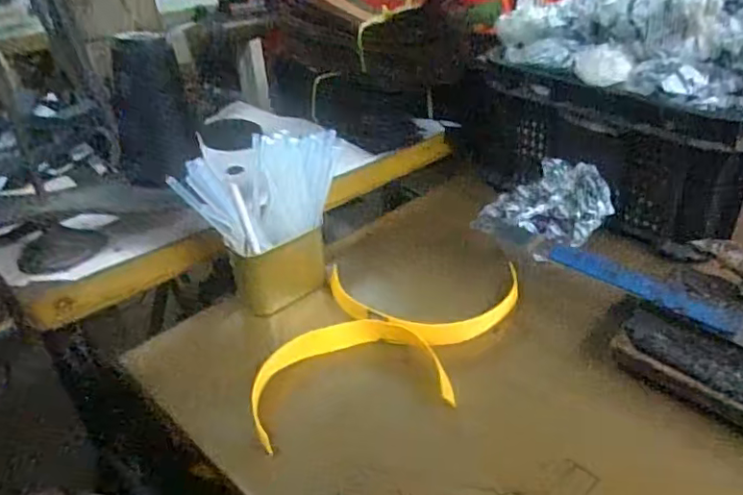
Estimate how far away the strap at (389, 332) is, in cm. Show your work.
Edges: (257, 372), (517, 301)
True size ≈ 26.7 cm
Size in the image = √((517 − 257)² + (372 − 301)²) = 270 px
Focal length ≈ 580 px
Depth = focal length × true size / size in the image = 580 × 26.7 / 270 = 57.4 cm
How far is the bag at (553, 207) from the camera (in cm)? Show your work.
Edges: (475, 225), (614, 211)
True size ≈ 18.2 cm
Size in the image = √((614 − 475)² + (225 − 211)²) = 140 px
Depth = focal length × true size / size in the image = 580 × 18.2 / 140 = 75.4 cm
